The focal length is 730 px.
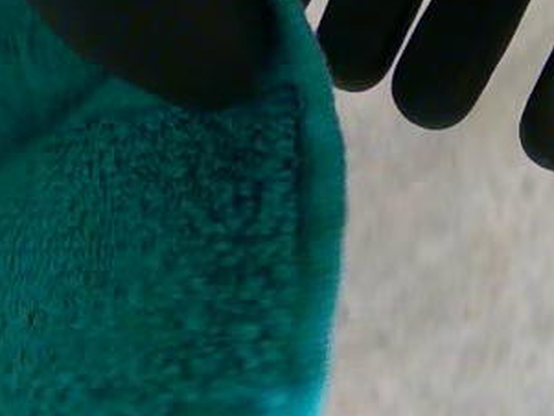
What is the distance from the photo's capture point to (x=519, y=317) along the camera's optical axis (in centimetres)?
60.3

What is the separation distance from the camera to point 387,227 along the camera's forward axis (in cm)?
65.4

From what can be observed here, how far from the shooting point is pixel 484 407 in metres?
0.608

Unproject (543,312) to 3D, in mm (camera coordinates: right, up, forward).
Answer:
(223, -87, 596)

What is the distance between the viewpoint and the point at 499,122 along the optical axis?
624mm

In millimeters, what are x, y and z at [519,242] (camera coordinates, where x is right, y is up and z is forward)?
(208, -29, 608)

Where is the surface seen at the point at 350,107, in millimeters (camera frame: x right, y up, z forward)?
(70, 95, 678)

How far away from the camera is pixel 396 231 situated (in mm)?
651

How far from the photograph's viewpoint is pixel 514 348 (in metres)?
0.603

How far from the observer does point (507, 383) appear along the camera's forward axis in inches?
23.74

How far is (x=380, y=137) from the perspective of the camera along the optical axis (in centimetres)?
66.5

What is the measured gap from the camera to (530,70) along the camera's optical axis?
616 millimetres
